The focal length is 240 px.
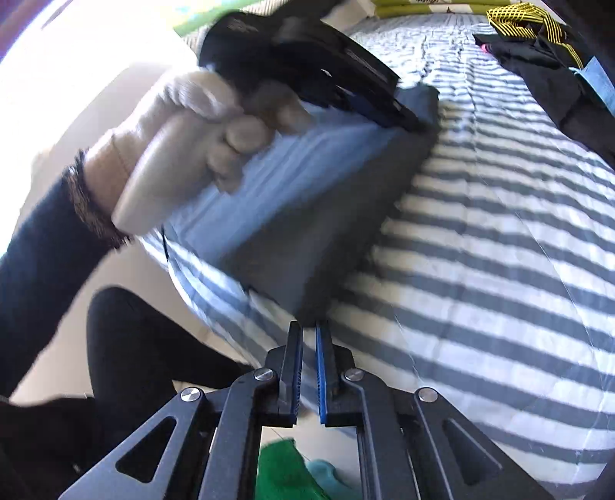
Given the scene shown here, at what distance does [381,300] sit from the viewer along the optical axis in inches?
4.80

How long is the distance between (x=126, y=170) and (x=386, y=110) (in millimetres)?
180

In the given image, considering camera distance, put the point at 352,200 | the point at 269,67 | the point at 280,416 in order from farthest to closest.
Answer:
the point at 352,200
the point at 269,67
the point at 280,416

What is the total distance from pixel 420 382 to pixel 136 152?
0.20m

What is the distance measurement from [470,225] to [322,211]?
9.4 centimetres

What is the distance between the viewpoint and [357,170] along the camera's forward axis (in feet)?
0.50

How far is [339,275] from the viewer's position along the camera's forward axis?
132 millimetres

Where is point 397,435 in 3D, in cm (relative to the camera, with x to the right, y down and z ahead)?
(2.5, 4.6, 4.9)

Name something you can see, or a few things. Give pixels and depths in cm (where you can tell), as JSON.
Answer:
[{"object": "dark sleeve", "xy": [45, 276]}, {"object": "pants", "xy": [291, 215], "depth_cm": 16.0}, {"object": "green cloth", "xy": [280, 472]}]

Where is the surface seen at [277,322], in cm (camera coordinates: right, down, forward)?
(-1.8, 3.4, 14.1)

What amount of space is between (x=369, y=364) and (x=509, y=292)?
0.265ft

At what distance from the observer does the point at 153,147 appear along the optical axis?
0.322ft

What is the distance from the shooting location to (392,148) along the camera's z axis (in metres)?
0.15

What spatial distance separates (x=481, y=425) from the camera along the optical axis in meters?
0.06

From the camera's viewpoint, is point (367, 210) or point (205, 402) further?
point (367, 210)

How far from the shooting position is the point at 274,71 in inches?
3.50

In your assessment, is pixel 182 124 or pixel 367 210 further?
pixel 367 210

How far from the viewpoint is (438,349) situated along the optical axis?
0.09 m
